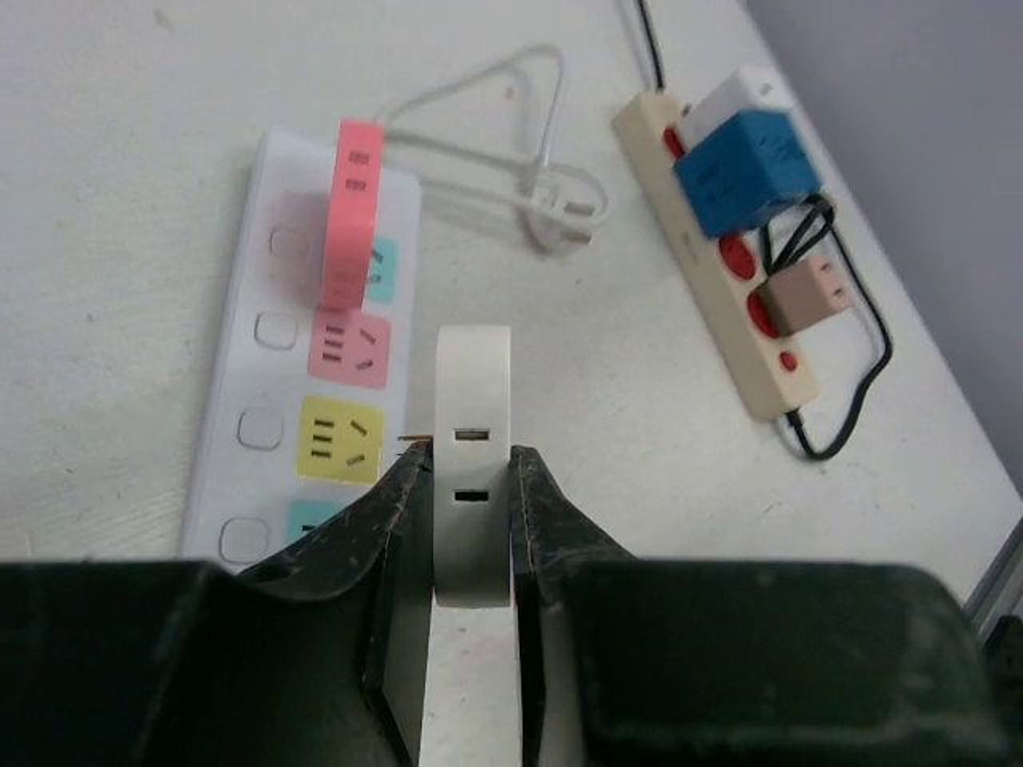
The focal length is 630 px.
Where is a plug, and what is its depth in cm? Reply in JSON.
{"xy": [808, 291], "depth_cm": 40.2}
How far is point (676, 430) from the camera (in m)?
0.396
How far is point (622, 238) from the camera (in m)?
0.430
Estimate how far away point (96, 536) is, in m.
0.226
